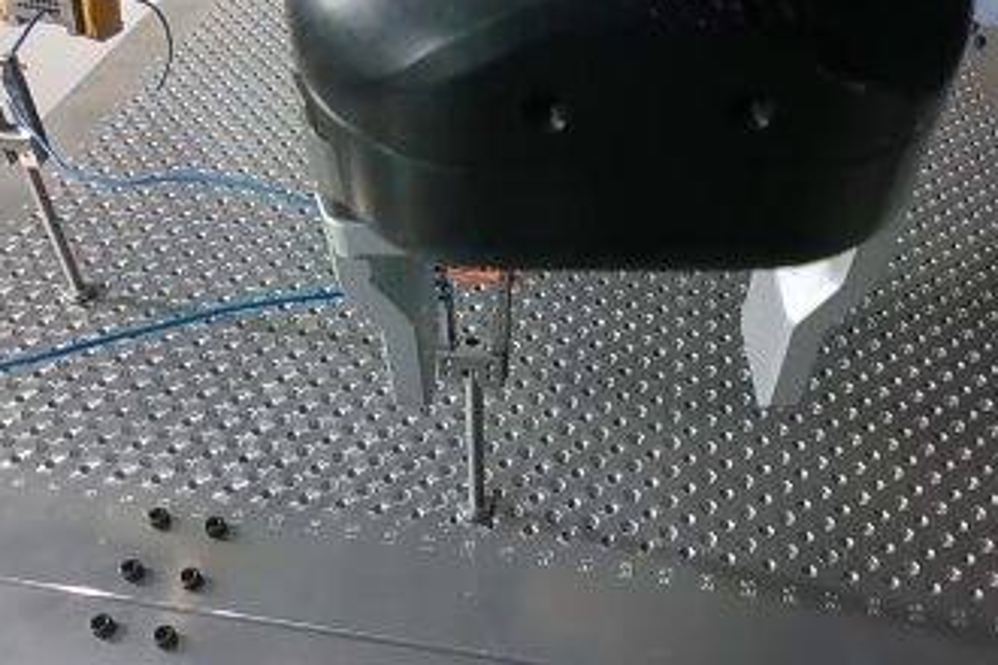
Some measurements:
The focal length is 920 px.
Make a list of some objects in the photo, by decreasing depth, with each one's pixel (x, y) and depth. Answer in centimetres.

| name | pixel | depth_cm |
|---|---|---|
| small black cap | [101, 624] | 43.0 |
| metal clamp | [479, 367] | 38.3 |

